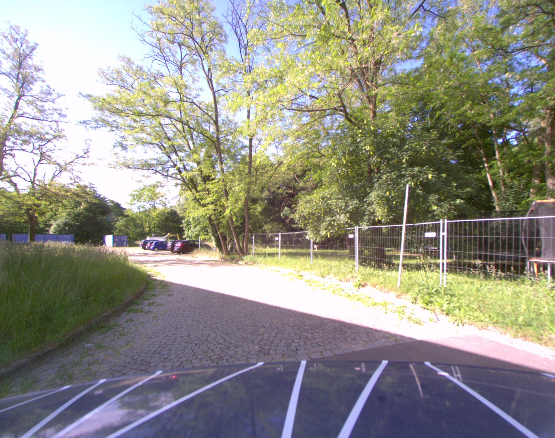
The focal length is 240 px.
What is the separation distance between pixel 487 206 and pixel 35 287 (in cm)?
3051

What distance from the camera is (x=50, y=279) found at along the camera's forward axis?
6065mm

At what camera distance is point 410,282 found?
7215 mm

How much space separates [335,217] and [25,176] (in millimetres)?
23447

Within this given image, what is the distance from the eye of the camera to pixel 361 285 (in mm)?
7428

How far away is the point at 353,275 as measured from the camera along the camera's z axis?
8486 mm

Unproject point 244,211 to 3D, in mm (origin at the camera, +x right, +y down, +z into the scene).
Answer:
(-2430, -527, 19425)

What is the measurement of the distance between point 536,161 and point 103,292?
19.9 meters

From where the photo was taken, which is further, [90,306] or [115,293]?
[115,293]

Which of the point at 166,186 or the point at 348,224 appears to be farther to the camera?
the point at 166,186

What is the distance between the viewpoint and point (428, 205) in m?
7.12

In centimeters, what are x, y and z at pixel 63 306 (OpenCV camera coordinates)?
(-397, 168, 491)

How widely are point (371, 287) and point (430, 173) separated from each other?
4845 millimetres

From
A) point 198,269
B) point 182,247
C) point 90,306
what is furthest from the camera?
point 182,247

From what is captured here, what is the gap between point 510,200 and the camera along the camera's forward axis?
43.4 feet

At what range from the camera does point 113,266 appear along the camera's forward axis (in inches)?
304

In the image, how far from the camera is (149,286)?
9.86 meters

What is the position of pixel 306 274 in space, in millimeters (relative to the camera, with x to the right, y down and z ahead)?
(1428, 2551, 10818)

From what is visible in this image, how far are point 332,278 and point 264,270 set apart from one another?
511cm

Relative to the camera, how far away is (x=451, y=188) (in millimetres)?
7019

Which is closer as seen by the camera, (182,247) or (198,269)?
(198,269)

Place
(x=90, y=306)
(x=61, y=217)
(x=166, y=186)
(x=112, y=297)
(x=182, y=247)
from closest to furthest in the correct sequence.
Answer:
(x=90, y=306) → (x=112, y=297) → (x=166, y=186) → (x=182, y=247) → (x=61, y=217)

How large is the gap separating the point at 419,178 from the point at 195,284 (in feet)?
28.9
